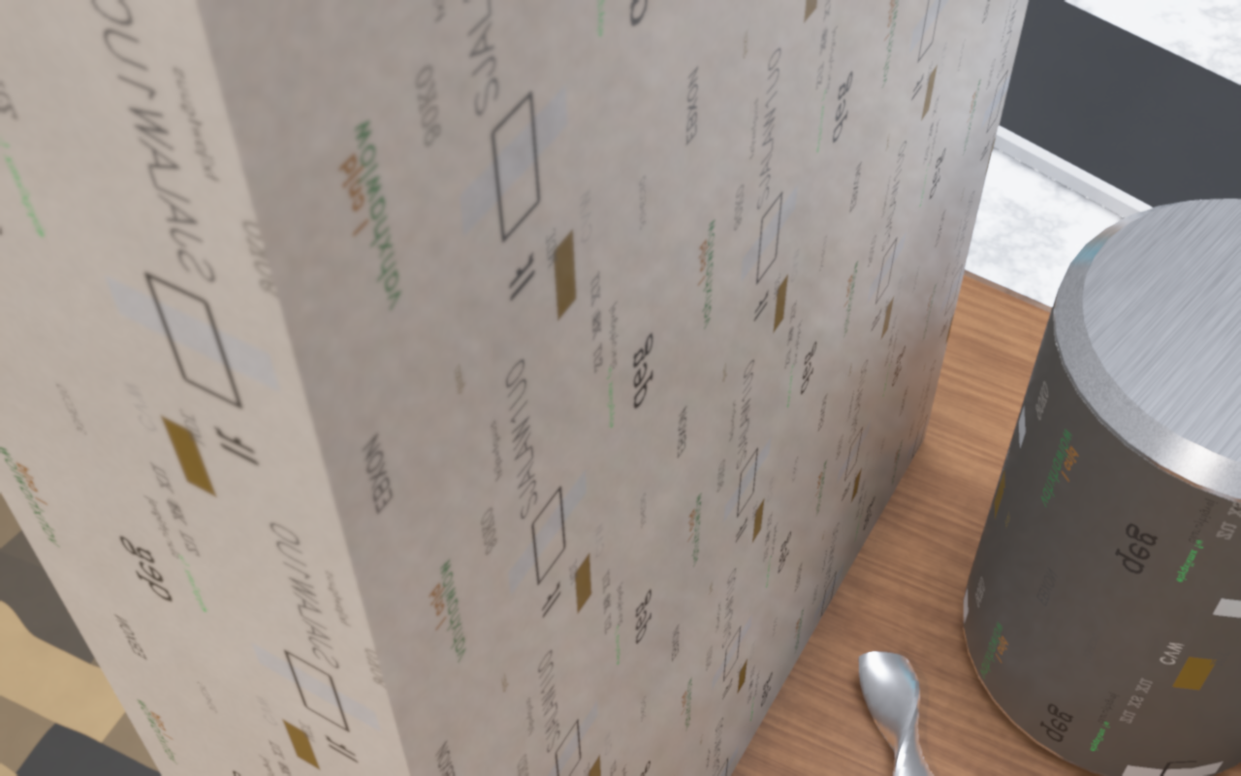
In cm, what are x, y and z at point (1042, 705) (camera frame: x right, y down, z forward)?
(9.0, 6.8, 31.6)

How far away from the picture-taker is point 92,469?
5.56 inches

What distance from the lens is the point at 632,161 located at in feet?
0.469

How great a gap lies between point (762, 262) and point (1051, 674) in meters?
0.153

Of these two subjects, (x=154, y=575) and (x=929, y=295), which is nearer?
(x=154, y=575)

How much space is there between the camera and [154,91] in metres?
0.089

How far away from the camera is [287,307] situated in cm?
10.0

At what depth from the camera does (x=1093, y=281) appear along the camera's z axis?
0.269 m

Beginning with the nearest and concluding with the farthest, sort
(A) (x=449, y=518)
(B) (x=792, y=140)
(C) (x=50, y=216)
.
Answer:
(C) (x=50, y=216), (A) (x=449, y=518), (B) (x=792, y=140)

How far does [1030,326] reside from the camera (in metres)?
0.410

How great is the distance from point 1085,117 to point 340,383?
38.5cm

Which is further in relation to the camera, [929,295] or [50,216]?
[929,295]

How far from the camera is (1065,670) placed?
11.89 inches

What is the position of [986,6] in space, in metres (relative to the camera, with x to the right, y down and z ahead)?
(0.062, -0.065, 0.252)

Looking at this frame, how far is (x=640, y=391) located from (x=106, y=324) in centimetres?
7.0

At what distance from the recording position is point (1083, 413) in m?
0.259

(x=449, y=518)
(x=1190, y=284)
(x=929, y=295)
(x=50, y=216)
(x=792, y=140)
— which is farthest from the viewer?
(x=929, y=295)

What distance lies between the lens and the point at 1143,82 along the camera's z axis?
46.1cm

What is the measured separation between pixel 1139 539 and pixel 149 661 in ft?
0.562

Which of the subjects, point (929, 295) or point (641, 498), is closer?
point (641, 498)

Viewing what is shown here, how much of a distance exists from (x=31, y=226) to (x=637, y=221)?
0.198 feet

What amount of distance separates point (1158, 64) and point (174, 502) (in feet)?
1.337

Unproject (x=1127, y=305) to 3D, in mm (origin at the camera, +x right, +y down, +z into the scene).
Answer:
(91, -15, 266)
